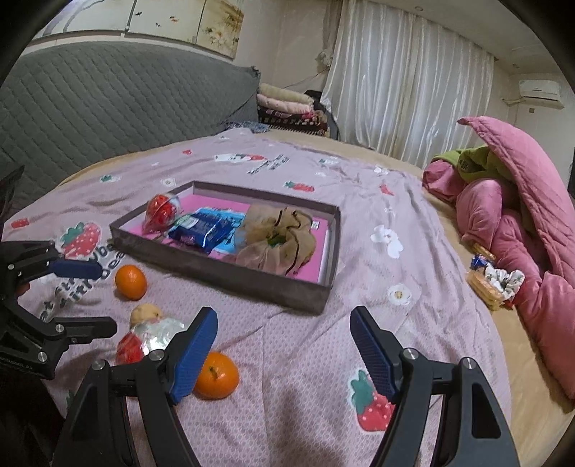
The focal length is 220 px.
[request] Depth reading at the tan round nut at <145, 312>? Answer in a sentence.
[reply] The tan round nut at <145, 312> sits 16.0 centimeters from the camera.
[request] When you look at this photo, can you tell me which of the two, the grey tray at <230, 273> or pixel <131, 343>, is positioned farther away from the camera that took it? Answer in a sentence.
[reply] Comparing how far the grey tray at <230, 273> and pixel <131, 343> are from the camera, the farther is the grey tray at <230, 273>.
[request] Which one's nearer, pixel <412, 147> or pixel <308, 345>? Answer in a sentence.
[reply] In the depth comparison of pixel <412, 147> and pixel <308, 345>, the closer one is pixel <308, 345>.
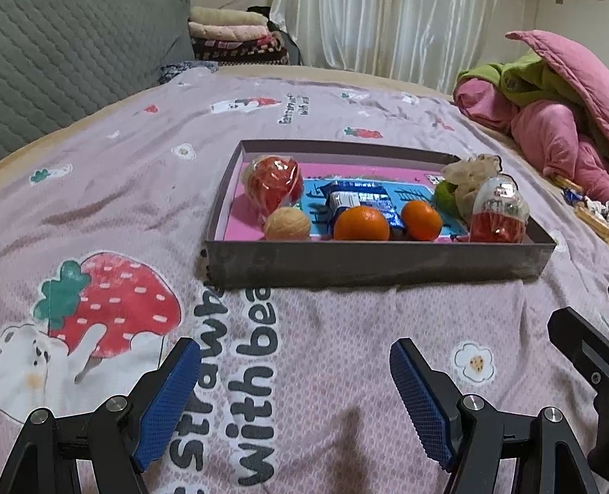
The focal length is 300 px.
[request] Depth reading at the walnut at <287, 223>? Answer in a sentence.
[reply] The walnut at <287, 223> sits 20.6 centimeters from the camera.
[request] When you look at this photo, can you tell me which of the two, pixel <308, 109> or pixel <467, 54>, is positioned farther away from the camera that took it? Answer in a sentence.
[reply] Comparing how far pixel <308, 109> and pixel <467, 54> are from the camera, the farther is pixel <467, 54>.
[request] Which one's nearer, the shallow grey box at <376, 265> or the pink bedspread at <313, 366>? Answer in a sentence.
[reply] In the depth comparison of the shallow grey box at <376, 265> and the pink bedspread at <313, 366>, the closer one is the pink bedspread.
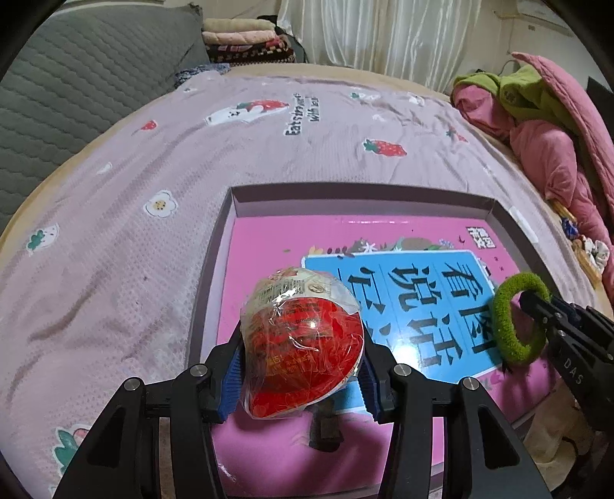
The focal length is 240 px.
[request] Depth reading at the mauve strawberry-print bedsheet at <114, 230>? Answer in a sentence.
[reply] The mauve strawberry-print bedsheet at <114, 230> sits 17.8 centimeters from the camera.
[request] When you look at this photo, can you tell me which of the two, pixel <220, 209> or pixel <124, 123>, is positioned farther away from the camera that took it? Answer in a sentence.
[reply] Comparing how far pixel <220, 209> and pixel <124, 123> are from the camera, the farther is pixel <124, 123>.
[request] Which one's nearer, pixel <180, 206> or pixel <330, 333>? Answer in a sentence.
[reply] In the depth comparison of pixel <180, 206> and pixel <330, 333>, the closer one is pixel <330, 333>.
